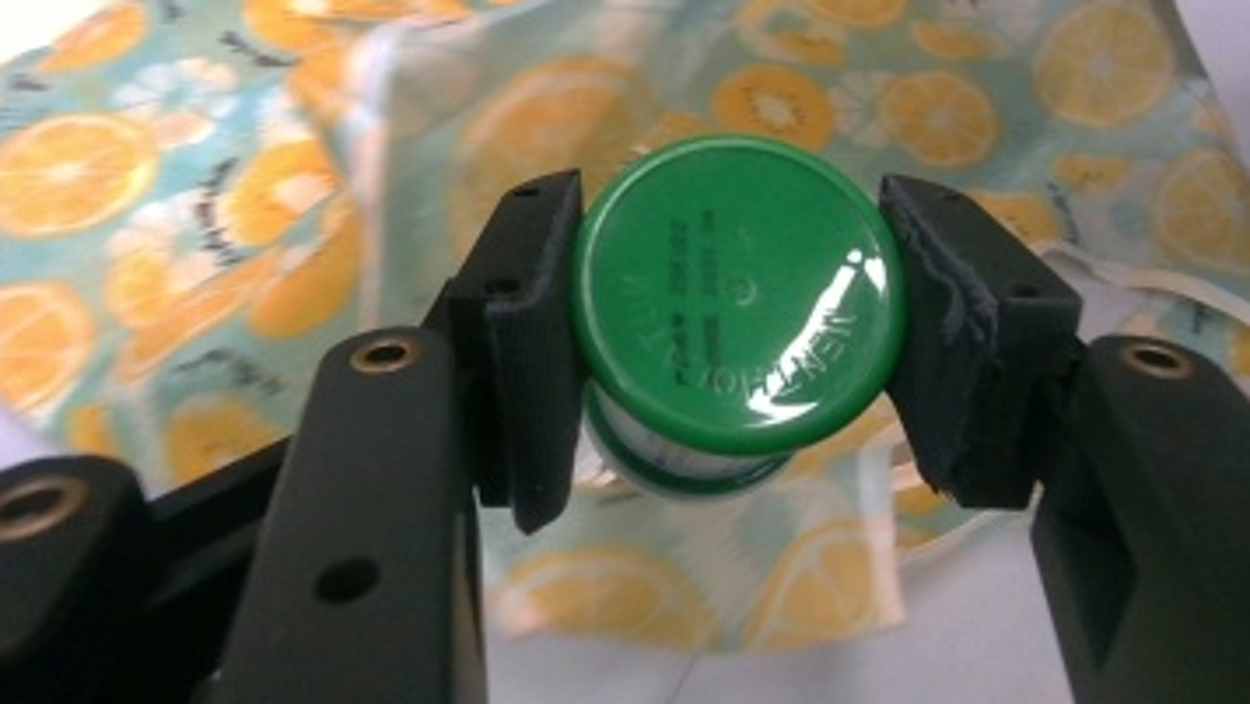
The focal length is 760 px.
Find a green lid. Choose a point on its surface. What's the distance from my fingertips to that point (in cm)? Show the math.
Where the fingertips would meet: at (712, 275), depth ≈ 10.8 cm
Green lid: at (737, 267), depth ≈ 8.1 cm
Ahead = object depth − fingertip depth = 8.1 − 10.8 = -2.7 cm
Right of the fingertips ≈ 0.1 cm
Down from the fingertips ≈ 0.0 cm
Total distance = √(ahead² + right² + down²) = √((-2.7)² + 0.1² + 0.0²) = 2.7 cm
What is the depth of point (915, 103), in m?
0.306
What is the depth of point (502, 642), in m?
0.201
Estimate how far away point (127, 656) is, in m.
0.055
